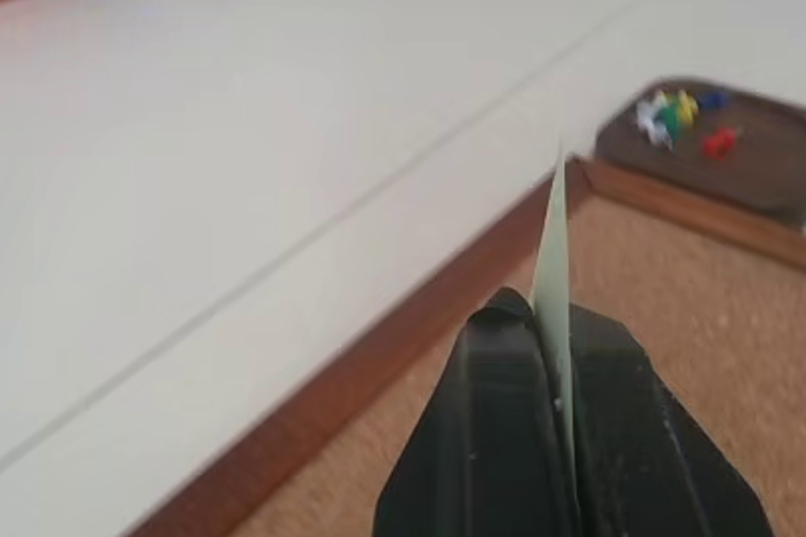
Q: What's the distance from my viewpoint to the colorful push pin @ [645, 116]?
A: 32.3 cm
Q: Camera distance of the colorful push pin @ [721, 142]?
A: 30.9 cm
